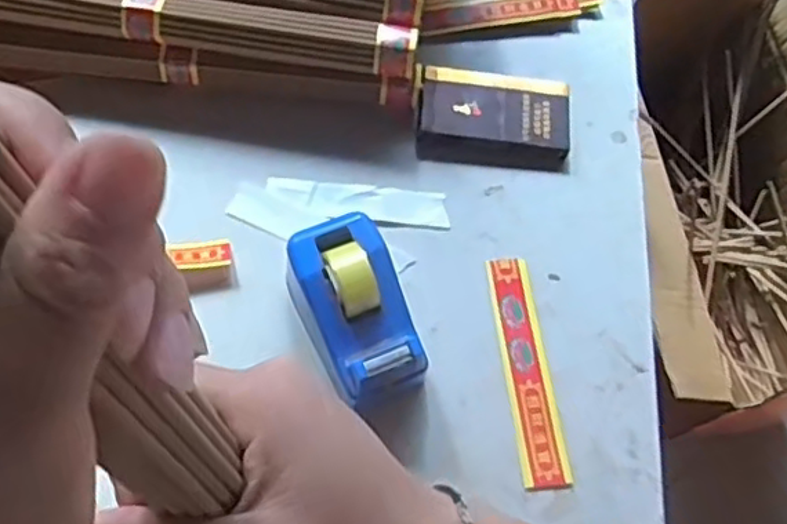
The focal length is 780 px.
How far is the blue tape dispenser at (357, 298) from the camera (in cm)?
44.1
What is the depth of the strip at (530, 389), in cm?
45.9
